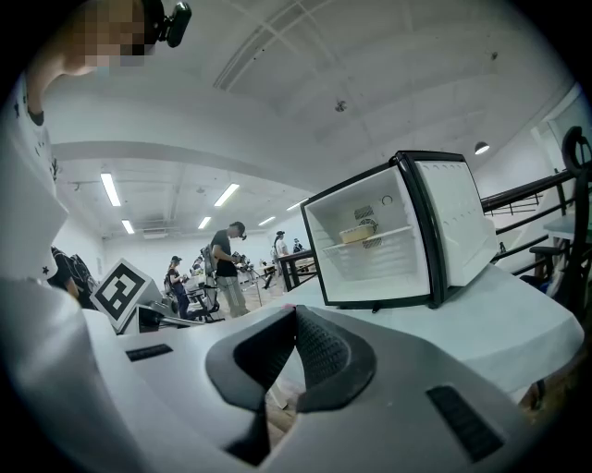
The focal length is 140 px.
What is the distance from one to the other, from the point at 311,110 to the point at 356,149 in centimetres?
157.1

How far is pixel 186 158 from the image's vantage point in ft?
3.365

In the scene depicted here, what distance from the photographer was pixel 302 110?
6.230 ft

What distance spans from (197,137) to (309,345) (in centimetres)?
169.7

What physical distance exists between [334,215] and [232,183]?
300.6 centimetres

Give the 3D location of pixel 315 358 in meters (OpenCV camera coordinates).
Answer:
(0.013, 0.080, 0.073)

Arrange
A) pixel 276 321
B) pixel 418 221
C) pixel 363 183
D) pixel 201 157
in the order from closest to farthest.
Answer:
1. pixel 276 321
2. pixel 418 221
3. pixel 363 183
4. pixel 201 157

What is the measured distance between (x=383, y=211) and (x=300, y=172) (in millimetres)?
1977

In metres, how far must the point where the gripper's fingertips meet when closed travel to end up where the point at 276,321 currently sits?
0.024

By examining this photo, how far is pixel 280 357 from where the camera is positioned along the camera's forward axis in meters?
0.080

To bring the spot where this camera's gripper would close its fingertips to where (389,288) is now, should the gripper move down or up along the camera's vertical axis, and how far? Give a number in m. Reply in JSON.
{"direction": "down", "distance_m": 0.142}

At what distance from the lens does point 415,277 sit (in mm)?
432

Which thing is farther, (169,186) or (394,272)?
(169,186)

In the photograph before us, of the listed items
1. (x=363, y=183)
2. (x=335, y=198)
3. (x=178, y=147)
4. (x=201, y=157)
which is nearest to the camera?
(x=363, y=183)

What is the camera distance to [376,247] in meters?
0.591

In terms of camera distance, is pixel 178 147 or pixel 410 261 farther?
pixel 178 147

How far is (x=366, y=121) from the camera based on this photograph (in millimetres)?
2175

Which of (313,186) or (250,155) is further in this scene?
(313,186)

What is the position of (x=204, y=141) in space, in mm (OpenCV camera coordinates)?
(-901, -930, 1077)

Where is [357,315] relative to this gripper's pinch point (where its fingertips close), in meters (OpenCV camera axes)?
(0.225, 0.232, 0.332)

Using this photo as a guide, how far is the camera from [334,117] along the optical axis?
6.858ft

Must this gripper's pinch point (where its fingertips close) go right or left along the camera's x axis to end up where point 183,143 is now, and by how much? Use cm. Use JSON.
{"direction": "left", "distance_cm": 99.9}

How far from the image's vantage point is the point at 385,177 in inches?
16.15

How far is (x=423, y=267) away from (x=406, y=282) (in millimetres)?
126

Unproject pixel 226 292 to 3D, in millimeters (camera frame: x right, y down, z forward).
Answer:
(-846, 679, 1514)

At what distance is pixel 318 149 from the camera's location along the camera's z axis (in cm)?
274.2

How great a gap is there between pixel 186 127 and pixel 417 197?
1.786 metres
